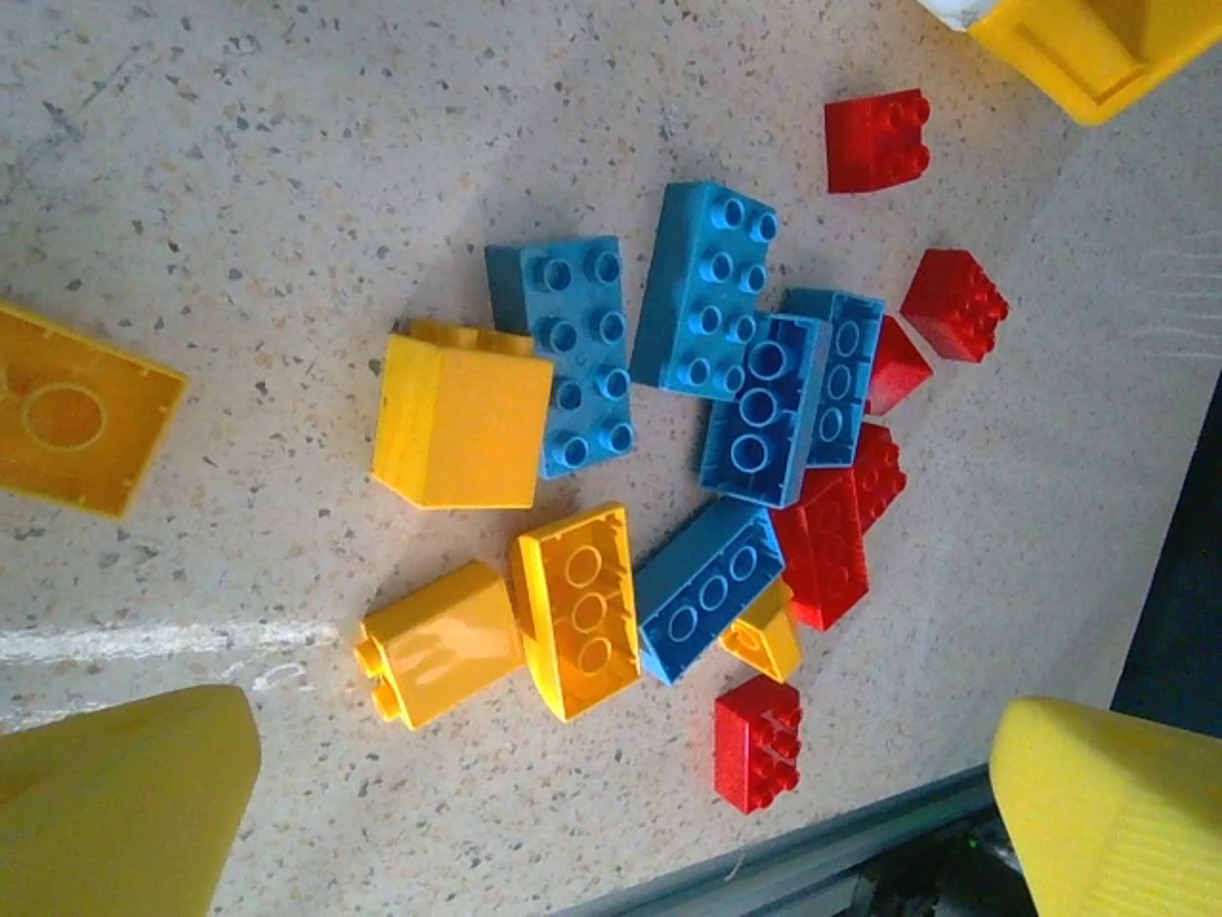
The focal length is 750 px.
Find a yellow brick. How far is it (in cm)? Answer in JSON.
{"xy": [575, 597], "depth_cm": 22.4}
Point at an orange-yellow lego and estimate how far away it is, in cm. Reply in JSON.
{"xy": [86, 409], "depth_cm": 13.9}
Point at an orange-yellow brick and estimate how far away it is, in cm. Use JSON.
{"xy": [760, 639], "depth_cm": 26.9}
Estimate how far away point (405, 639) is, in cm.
19.7
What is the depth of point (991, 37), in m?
0.269
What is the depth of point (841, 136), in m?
0.267
